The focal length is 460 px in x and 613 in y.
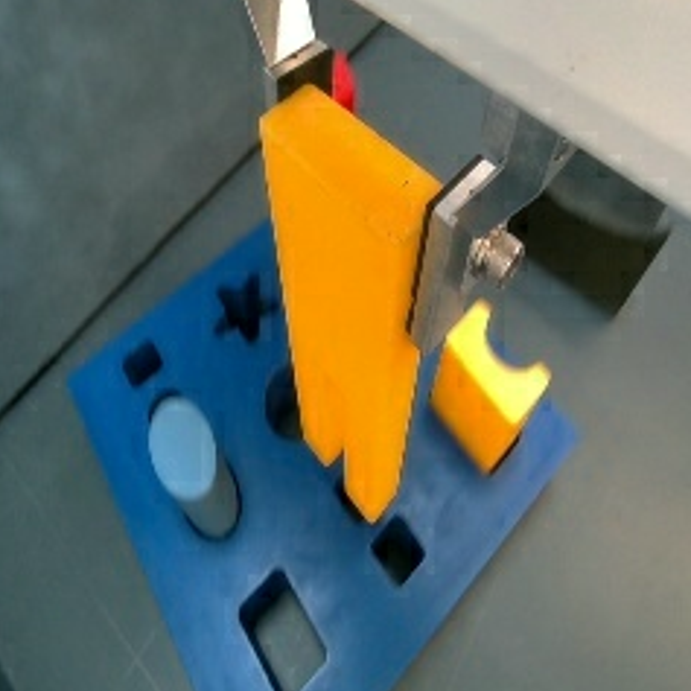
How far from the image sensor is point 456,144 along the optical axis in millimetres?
449

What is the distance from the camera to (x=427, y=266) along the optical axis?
0.377 feet

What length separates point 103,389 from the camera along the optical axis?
287 mm

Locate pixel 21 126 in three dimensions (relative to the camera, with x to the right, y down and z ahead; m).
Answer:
(-0.240, -0.122, 0.328)

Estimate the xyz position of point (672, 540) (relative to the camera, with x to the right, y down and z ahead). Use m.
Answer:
(0.212, 0.095, 0.299)

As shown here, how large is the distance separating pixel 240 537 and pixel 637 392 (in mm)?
294

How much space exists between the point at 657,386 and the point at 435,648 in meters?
0.223

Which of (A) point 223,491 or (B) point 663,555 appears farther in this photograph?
(B) point 663,555

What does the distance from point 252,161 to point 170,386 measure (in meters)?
0.217

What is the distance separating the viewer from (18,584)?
0.938 feet

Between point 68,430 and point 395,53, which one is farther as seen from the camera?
point 395,53

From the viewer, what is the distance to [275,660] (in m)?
0.270

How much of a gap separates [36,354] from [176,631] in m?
0.214

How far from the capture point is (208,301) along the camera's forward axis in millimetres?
314

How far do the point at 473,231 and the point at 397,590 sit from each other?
0.576 ft

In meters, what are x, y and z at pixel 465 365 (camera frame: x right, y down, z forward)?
(0.062, 0.008, 0.237)

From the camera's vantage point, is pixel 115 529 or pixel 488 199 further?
pixel 115 529

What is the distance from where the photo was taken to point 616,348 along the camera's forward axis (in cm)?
35.7

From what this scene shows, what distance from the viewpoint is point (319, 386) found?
0.186m

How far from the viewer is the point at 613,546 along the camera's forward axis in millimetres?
298

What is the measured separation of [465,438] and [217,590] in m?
0.151

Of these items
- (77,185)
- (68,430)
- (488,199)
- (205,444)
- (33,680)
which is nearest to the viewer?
(488,199)

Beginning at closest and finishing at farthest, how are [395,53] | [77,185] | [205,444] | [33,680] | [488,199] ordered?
[488,199]
[205,444]
[33,680]
[77,185]
[395,53]
